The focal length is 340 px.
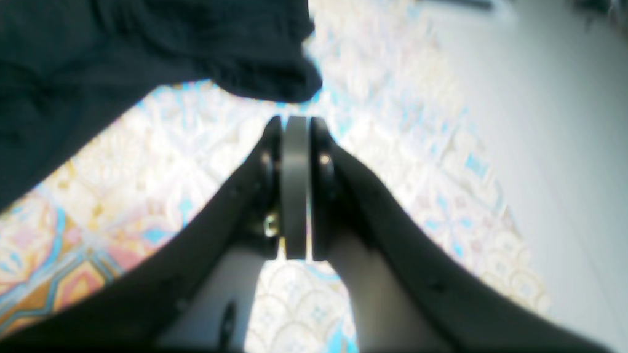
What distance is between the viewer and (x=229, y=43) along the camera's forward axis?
0.338 metres

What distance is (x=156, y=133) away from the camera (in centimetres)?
28.9

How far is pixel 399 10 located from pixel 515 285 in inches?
15.51

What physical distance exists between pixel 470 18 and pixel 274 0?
364 mm

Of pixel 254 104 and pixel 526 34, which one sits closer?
pixel 254 104

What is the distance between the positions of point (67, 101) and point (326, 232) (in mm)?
284

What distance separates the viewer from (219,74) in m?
0.336

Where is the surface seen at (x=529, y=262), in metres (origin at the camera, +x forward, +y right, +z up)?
(0.352, 0.217, -0.087)

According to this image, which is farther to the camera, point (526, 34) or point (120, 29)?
point (526, 34)

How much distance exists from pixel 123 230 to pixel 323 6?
1.216 ft

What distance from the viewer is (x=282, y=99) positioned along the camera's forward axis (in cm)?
35.0

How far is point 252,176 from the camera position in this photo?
0.287 feet

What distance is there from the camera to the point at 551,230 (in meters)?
0.382

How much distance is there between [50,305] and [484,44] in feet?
1.999

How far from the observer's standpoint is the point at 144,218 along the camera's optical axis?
255 millimetres

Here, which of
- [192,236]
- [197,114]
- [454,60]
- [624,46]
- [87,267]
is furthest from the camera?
[624,46]

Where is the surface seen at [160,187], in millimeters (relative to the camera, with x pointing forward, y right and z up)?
(268, -124, -9)

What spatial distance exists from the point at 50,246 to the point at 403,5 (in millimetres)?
524

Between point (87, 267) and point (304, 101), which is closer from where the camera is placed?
point (87, 267)

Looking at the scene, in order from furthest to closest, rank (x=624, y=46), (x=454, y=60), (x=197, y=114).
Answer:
(x=624, y=46)
(x=454, y=60)
(x=197, y=114)

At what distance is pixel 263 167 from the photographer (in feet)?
0.302

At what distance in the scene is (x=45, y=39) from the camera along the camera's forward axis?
0.288 metres

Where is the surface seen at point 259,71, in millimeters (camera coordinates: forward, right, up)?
(350, -58, 112)
